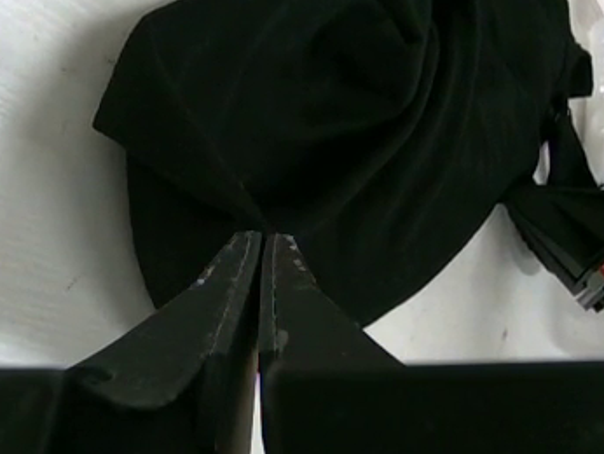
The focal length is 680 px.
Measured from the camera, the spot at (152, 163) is 20.1 cm away.
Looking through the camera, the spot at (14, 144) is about 18.0 cm away.
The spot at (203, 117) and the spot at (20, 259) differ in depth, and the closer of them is the spot at (20, 259).
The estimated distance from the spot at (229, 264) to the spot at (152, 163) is 9.0 cm.
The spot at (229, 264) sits 12.1 cm from the camera.
